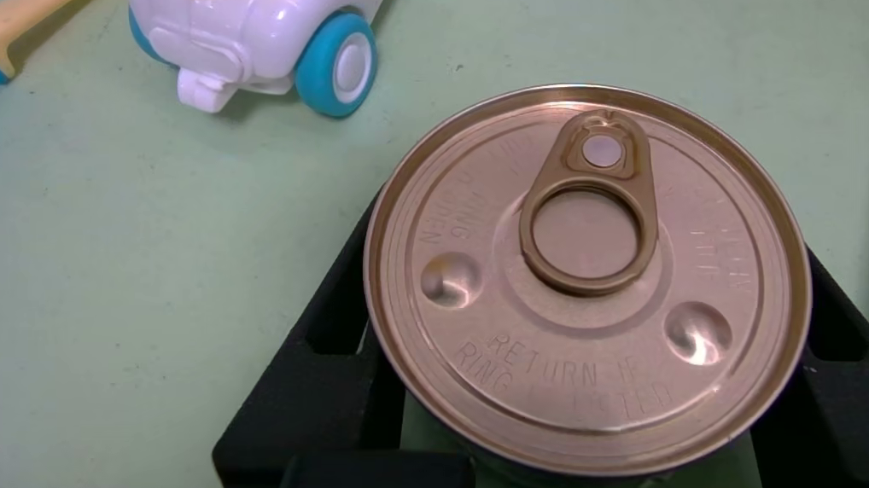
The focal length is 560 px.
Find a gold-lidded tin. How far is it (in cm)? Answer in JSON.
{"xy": [589, 270], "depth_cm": 8.6}
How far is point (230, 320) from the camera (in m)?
0.12
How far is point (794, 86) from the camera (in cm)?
14.7
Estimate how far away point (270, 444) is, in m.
0.07
